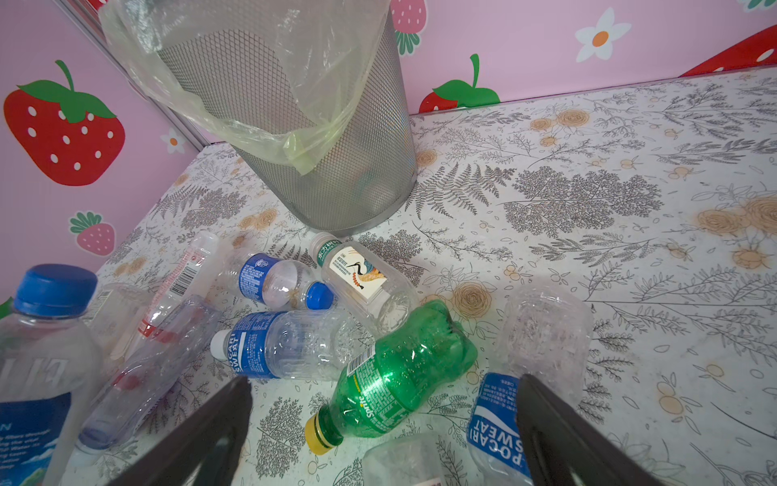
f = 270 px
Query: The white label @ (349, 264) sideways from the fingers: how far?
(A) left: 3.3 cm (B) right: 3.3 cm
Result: A
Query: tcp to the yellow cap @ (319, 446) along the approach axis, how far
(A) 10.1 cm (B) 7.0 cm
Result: B
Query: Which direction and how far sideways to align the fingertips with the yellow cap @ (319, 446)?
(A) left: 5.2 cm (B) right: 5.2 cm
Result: A
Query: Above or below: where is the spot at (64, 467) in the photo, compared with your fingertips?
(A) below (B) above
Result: A
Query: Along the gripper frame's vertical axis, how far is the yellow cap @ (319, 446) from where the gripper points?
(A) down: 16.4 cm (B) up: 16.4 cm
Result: A
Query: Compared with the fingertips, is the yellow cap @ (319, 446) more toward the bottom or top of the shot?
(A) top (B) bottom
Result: B
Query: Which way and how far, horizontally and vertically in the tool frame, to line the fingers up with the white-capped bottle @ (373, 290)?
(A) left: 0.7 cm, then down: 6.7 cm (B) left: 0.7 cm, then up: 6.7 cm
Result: A
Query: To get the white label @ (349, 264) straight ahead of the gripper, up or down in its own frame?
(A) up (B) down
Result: B
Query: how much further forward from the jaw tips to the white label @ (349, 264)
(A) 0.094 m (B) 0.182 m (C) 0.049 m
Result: B
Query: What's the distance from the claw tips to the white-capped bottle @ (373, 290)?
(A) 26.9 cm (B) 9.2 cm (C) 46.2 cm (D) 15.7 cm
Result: D
